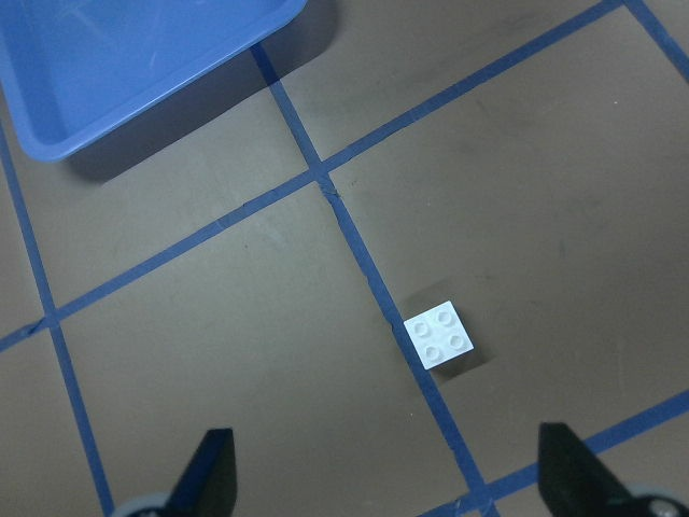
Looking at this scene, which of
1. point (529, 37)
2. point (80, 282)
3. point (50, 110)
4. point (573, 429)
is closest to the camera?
point (573, 429)

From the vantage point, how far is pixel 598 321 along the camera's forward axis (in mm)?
302

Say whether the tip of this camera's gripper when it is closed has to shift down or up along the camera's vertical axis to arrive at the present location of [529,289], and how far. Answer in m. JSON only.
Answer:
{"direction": "up", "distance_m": 0.038}

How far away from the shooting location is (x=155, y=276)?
37.9 centimetres

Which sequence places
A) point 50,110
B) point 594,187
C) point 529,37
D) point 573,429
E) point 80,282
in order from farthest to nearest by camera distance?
point 50,110 → point 80,282 → point 529,37 → point 594,187 → point 573,429

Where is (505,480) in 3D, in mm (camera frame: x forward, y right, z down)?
(298, 95, 133)

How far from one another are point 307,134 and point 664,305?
0.848ft

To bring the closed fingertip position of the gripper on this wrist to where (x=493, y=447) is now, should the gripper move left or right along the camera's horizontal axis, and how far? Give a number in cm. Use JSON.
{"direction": "right", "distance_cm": 7.7}

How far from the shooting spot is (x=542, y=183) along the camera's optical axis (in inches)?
12.75

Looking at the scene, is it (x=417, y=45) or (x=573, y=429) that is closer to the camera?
(x=573, y=429)

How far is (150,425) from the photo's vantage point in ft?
1.176

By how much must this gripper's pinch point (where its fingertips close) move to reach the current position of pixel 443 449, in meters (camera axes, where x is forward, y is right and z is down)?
(0.149, 0.048, 0.061)

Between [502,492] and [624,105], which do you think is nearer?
[502,492]

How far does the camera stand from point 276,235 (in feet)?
1.186

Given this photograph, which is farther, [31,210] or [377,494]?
[31,210]

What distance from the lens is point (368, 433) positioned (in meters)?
0.322

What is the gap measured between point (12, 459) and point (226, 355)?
0.632ft

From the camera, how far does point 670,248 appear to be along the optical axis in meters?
0.299

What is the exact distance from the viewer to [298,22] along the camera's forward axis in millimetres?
387

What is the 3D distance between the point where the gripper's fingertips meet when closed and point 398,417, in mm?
166

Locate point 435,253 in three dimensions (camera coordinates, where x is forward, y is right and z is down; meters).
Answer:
(0.332, 0.059, -0.003)

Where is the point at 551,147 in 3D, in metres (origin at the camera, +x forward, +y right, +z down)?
(0.326, 0.134, -0.073)

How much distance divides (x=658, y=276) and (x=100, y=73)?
44.6 centimetres

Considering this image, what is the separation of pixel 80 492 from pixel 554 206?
1.269 feet

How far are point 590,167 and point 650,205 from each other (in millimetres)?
42

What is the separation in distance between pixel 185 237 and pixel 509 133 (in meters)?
0.244

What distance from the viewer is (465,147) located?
0.340 m
